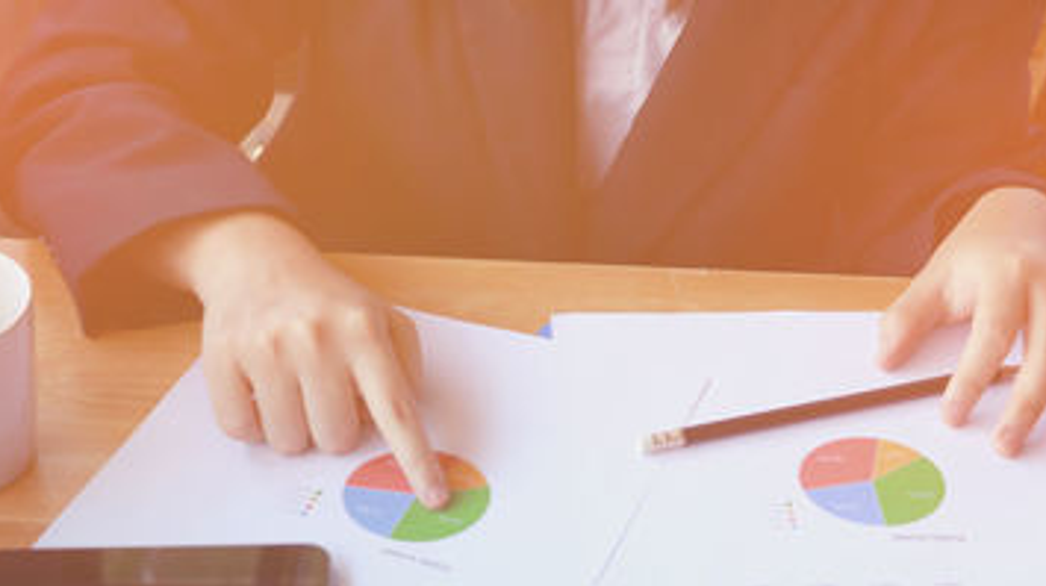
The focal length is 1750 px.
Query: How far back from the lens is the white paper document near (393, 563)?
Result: 25.8 inches.
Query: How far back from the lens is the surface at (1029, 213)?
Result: 32.7 inches.
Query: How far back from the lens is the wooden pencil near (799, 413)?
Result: 29.0 inches.
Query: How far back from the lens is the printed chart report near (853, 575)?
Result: 26.1 inches.
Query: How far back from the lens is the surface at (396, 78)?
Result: 37.8 inches.
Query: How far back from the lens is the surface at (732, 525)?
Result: 26.9 inches.
